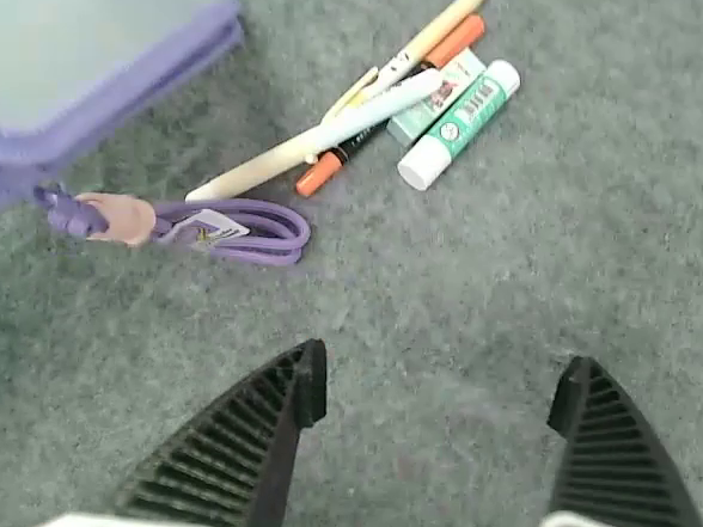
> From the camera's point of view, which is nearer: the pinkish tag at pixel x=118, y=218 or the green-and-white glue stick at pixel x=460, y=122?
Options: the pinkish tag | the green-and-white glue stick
the pinkish tag
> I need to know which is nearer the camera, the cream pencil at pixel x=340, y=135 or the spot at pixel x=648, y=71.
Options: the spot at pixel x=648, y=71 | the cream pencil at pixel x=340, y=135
the cream pencil at pixel x=340, y=135
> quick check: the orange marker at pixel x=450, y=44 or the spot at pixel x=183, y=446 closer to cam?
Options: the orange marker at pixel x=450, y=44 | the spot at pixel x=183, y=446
the spot at pixel x=183, y=446
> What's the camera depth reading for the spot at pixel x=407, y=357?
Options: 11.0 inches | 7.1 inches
11.0 inches
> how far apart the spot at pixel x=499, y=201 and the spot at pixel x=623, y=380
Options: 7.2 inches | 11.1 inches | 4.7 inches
4.7 inches
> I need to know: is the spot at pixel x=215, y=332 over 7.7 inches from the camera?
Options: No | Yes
Yes
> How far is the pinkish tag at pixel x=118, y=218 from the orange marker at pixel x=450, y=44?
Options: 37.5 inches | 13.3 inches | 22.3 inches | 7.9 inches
7.9 inches
